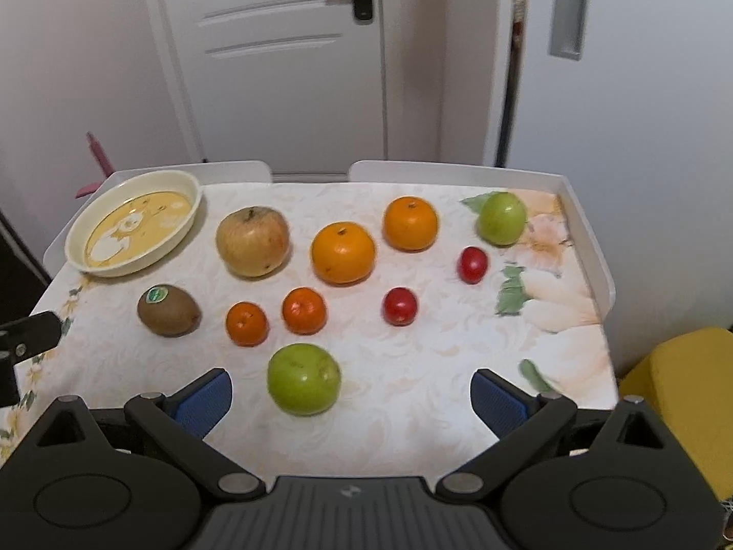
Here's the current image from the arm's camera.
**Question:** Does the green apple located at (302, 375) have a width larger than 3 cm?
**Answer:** Yes

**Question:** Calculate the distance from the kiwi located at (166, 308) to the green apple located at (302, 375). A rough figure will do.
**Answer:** Approximately 15 cm

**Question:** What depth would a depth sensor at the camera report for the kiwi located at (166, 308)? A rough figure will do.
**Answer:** Approximately 32 cm

